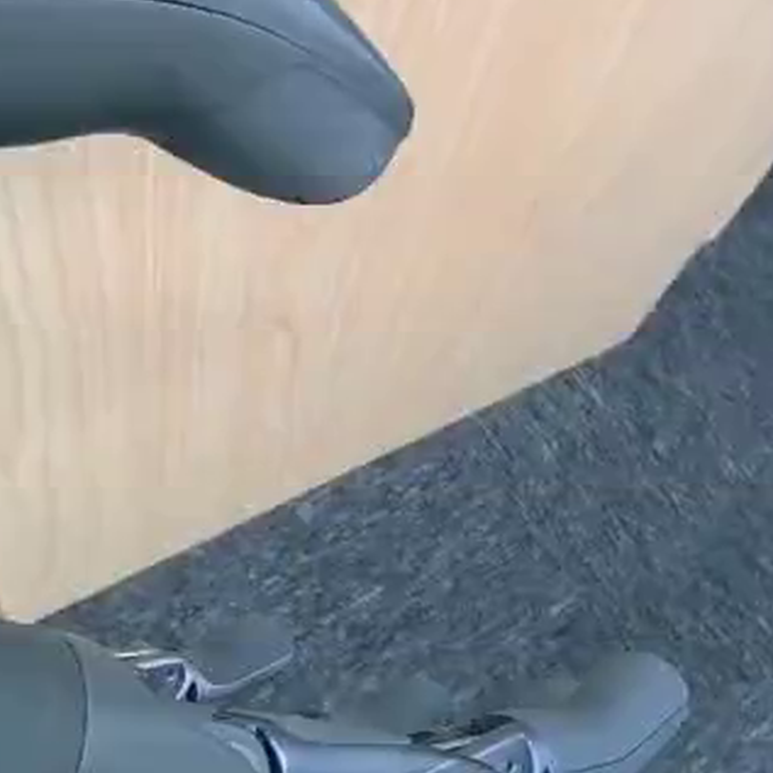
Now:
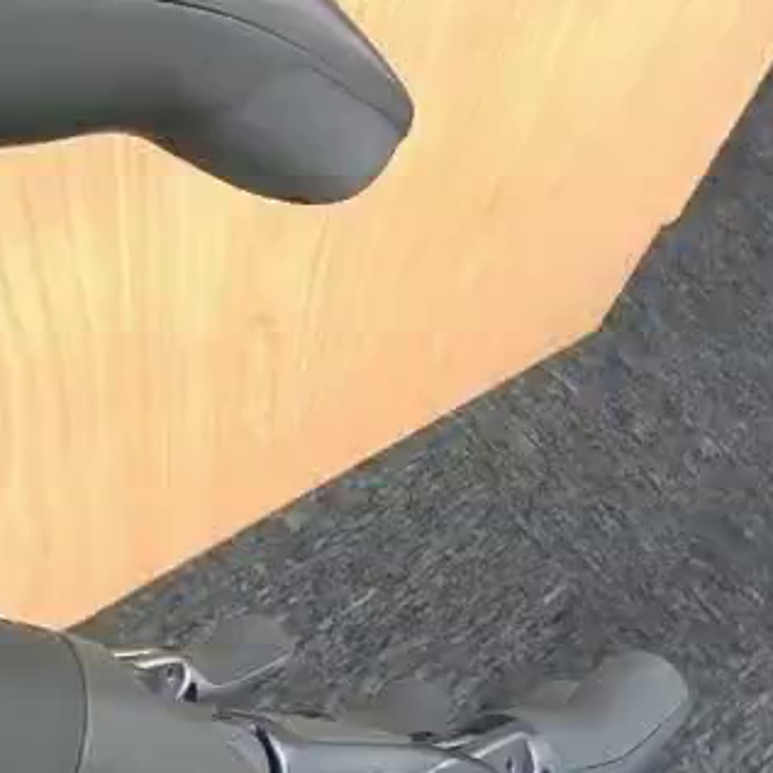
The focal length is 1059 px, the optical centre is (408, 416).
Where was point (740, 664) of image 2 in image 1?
[742, 692]
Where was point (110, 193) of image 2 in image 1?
[137, 195]
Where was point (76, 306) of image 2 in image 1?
[96, 299]
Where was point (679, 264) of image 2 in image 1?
[716, 280]
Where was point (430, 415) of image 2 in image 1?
[451, 416]
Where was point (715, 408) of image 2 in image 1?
[741, 429]
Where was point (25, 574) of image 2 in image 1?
[31, 550]
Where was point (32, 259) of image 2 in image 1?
[53, 253]
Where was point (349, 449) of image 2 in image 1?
[366, 445]
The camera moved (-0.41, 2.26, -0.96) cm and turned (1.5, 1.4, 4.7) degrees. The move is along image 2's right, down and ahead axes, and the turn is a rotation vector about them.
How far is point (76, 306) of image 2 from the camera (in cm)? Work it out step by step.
Match in image 1: (96, 299)
Lens distortion: small
Without the rotation = (96, 299) rotated by (-1.5, -1.4, -4.7) degrees = (61, 353)
Parallax in y = 353 - 306 = 47 px
Pixels from centre = 353 - 416 = -63 px
Depth = (focal length × move down - pixels from centre × move ahead) / parallax = (1059 × 2.26 - (-63) × (-0.96)) / 47 = (2393.34 - 60.48) / 47 = 2332.86 / 47 = 49.6 cm
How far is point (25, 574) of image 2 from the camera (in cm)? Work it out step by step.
Match in image 1: (31, 550)
Lens distortion: small
Without the rotation = (31, 550) rotated by (-1.5, -1.4, -4.7) degrees = (14, 612)
Parallax in y = 612 - 574 = 38 px
Pixels from centre = 612 - 416 = 196 px
Depth = (focal length × move down - pixels from centre × move ahead) / parallax = (1059 × 2.26 - 196 × (-0.96)) / 38 = (2393.34 - (-188.16)) / 38 = 2581.5 / 38 = 67.9 cm
